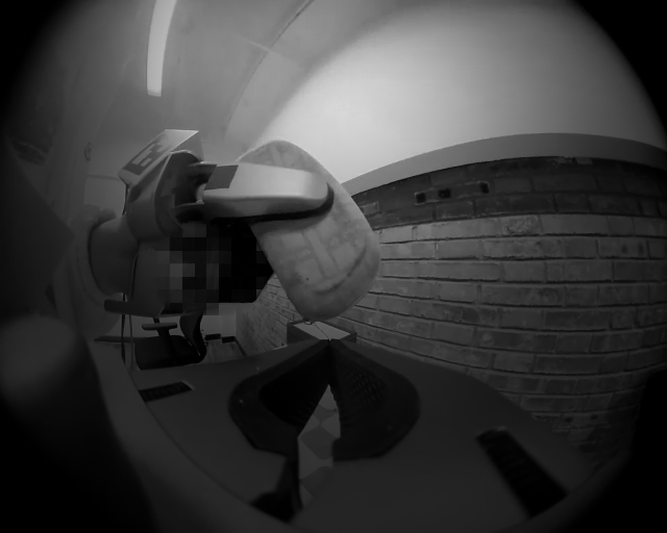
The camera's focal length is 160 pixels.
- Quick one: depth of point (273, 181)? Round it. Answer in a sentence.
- The estimated depth of point (273, 181) from the camera is 10 centimeters.
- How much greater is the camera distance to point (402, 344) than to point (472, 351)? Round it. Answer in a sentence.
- The additional distance from the camera to point (402, 344), beyond point (472, 351), is 14 centimeters.
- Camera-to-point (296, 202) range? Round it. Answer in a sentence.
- The estimated depth of point (296, 202) from the camera is 11 centimeters.
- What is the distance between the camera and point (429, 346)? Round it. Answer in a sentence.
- Point (429, 346) lies at roughly 39 centimeters from the camera.
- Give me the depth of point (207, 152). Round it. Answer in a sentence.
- The range from the camera to point (207, 152) is 159 centimeters.
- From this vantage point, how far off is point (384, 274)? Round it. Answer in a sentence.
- Point (384, 274) has a depth from the camera of 53 centimeters.
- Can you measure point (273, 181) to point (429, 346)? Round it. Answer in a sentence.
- Taking depth into account, point (273, 181) and point (429, 346) are 53 centimeters apart.
